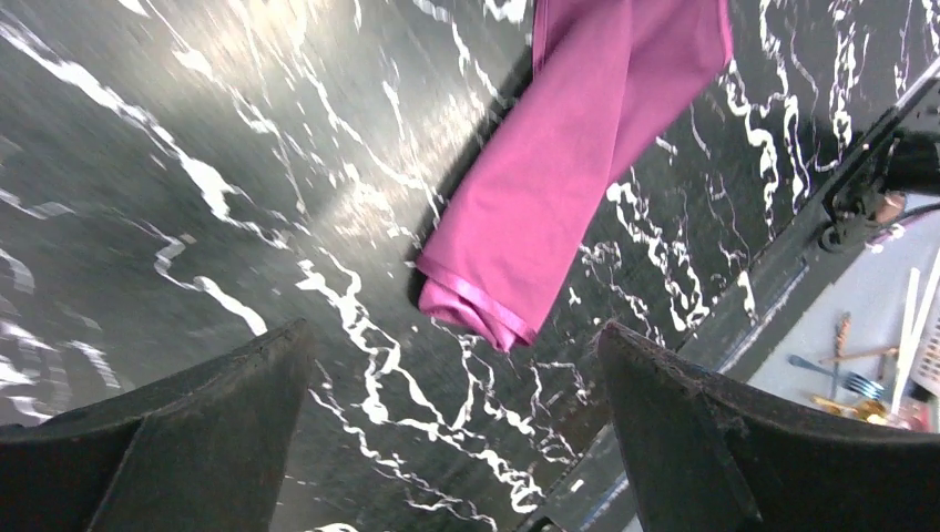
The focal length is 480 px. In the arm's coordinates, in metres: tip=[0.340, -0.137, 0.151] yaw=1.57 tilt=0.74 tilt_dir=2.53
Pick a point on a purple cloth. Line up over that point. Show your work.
Purple cloth: pixel (627, 54)
Where the gripper would land: (344, 241)
Error right in the image ≈ 0.155 m
Error up in the image ≈ 0.099 m
Image right, in the arm's axes = (cos(yaw), sin(yaw)) = (cos(1.57), sin(1.57)) = (0.001, 1.000)
Image up, in the arm's axes = (-sin(yaw), cos(yaw)) = (-1.000, 0.001)
Move = error right * image right + error up * image up = 0.155 * (0.001, 1.000) + 0.099 * (-1.000, 0.001) = (-0.099, 0.155) m
Goal = tip + move = (0.340, -0.137) + (-0.099, 0.155) = (0.241, 0.018) m
Distance to move = sqrt((-0.099)^2 + 0.155^2) = 0.184 m
Already lined up (within 0.02 m)? 0.184 >= 0.02, so no
